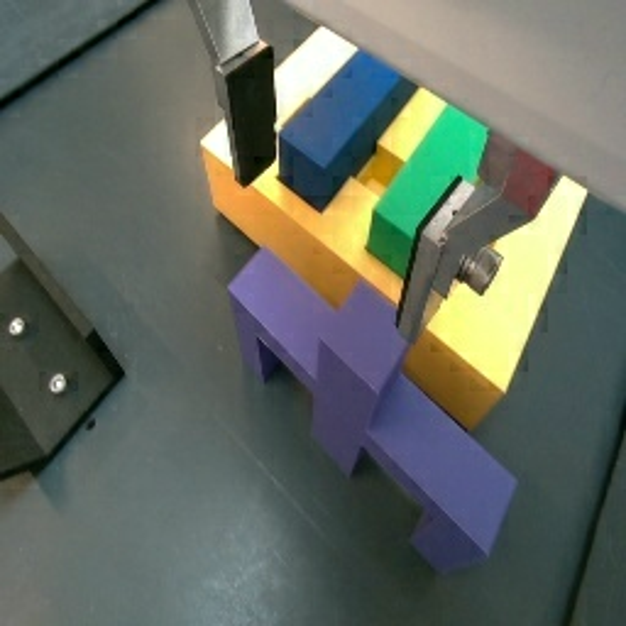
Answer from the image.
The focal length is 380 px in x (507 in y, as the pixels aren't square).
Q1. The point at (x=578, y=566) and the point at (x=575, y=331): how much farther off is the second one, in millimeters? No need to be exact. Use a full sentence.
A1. The depth of the point at (x=575, y=331) minus the depth of the point at (x=578, y=566) comes out to 59 millimeters.

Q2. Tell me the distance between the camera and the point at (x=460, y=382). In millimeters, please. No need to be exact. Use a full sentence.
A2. The picture puts the point at (x=460, y=382) at a depth of 218 millimeters.

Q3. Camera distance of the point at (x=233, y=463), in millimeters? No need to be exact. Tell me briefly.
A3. The point at (x=233, y=463) sits 238 millimeters from the camera.

